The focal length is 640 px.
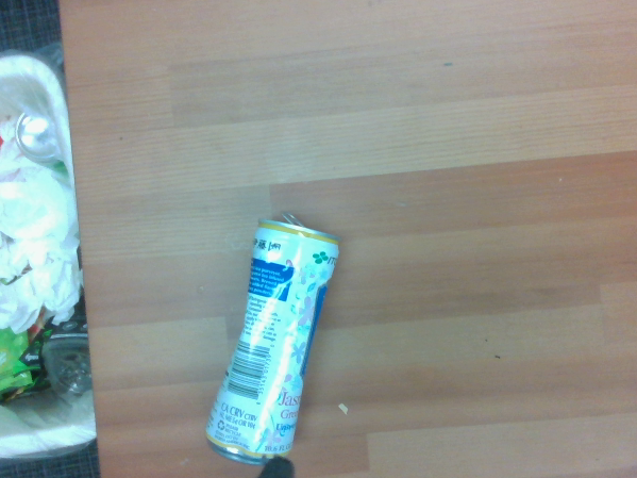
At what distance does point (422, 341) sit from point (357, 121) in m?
0.150

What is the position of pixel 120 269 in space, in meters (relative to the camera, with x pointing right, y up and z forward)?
(-0.129, -0.020, 0.422)

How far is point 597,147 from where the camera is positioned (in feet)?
1.396

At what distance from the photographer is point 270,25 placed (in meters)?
0.431

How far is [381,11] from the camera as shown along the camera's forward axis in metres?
0.430

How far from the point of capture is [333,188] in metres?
0.416

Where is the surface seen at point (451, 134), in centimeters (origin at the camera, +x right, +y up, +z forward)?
(8.8, 6.9, 42.7)

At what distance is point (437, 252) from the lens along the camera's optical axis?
414mm

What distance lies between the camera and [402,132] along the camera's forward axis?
1.402 ft

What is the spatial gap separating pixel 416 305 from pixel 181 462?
18.3cm

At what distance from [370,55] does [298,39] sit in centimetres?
4.9

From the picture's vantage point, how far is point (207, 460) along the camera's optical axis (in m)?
0.423

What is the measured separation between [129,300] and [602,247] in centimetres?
31.1

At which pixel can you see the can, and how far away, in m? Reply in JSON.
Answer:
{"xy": [274, 348], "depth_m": 0.381}

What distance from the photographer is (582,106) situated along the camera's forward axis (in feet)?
1.398
